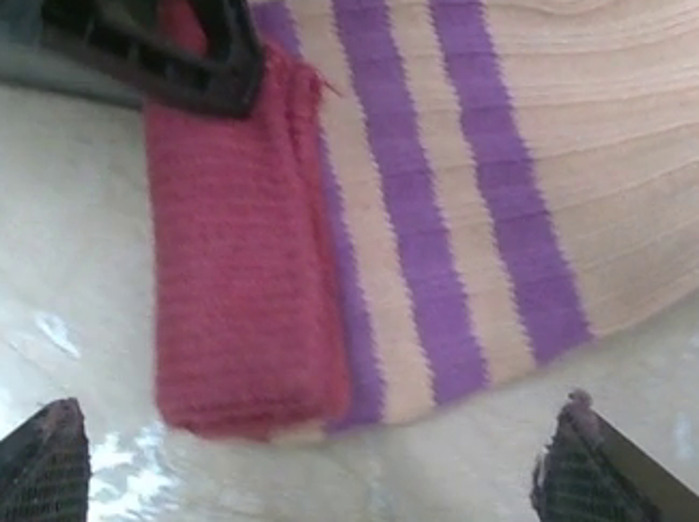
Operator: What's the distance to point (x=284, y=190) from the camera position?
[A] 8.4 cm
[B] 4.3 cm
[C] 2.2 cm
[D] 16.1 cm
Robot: [D]
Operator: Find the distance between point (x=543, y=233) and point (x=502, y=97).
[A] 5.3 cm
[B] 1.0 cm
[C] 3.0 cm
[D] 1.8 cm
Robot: [C]
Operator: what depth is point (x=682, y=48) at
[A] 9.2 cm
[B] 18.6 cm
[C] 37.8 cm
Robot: [B]
